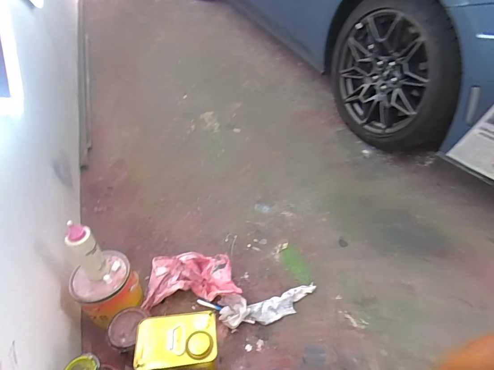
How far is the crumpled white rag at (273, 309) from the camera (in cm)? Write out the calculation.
Edge pixels: (219, 301), (316, 288)
True size ≈ 30.0 cm
Size in the image = √((316 - 219)² + (301 - 288)²) = 98 px
Focal length ≈ 310 px
Distance = focal length × true size / size in the image = 310 × 30.0 / 98 = 94.9 cm
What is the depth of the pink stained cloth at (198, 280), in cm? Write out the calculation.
Edge pixels: (141, 306), (242, 291)
True size ≈ 32.7 cm
Size in the image = √((242 - 141)² + (306 - 291)²) = 102 px
Distance = focal length × true size / size in the image = 310 × 32.7 / 102 = 99.4 cm
